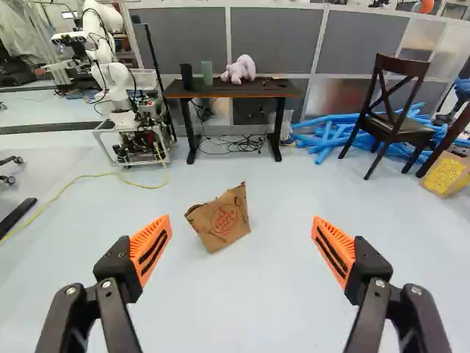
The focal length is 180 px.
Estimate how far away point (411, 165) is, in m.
1.548
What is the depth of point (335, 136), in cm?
183.1
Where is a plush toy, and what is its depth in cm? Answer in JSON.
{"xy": [240, 70], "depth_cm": 150.8}
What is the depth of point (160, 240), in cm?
15.4
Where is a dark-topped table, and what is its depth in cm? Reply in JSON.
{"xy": [253, 91], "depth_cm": 138.8}
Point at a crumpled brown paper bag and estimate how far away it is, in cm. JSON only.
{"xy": [222, 218], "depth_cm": 100.0}
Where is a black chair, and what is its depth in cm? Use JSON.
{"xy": [391, 118], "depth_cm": 131.4}
